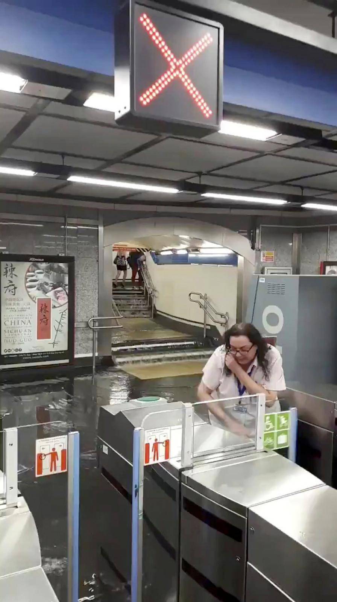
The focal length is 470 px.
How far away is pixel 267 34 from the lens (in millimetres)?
2111

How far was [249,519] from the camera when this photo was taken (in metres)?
1.55

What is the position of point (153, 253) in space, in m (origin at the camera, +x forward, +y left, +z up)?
(14.22, 0.45, 1.42)

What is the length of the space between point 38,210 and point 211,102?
6.03 m

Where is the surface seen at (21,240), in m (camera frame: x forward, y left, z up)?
(7.17, 2.24, 0.92)

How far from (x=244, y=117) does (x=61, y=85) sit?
1.10 m

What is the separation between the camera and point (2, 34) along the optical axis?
184 cm

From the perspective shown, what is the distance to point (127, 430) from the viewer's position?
7.20ft

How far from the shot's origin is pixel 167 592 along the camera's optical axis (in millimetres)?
2330

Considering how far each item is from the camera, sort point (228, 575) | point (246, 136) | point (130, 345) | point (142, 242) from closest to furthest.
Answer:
point (228, 575) < point (246, 136) < point (130, 345) < point (142, 242)

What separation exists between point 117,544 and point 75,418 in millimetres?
2568

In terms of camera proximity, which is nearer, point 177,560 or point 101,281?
point 177,560

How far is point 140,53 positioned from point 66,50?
56 centimetres

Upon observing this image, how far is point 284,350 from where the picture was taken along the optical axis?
399cm

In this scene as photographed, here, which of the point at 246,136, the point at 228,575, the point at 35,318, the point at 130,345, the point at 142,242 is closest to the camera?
the point at 228,575

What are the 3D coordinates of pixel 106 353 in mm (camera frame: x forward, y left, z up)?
(7973, 1045, -892)

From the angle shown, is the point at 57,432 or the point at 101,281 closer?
the point at 57,432

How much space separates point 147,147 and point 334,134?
1.60 m

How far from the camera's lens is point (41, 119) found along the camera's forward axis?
135 inches

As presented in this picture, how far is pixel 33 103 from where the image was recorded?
3.00m

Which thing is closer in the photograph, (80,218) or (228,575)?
(228,575)

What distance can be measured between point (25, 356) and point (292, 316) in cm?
449

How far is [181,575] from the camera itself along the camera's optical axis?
1.92 metres
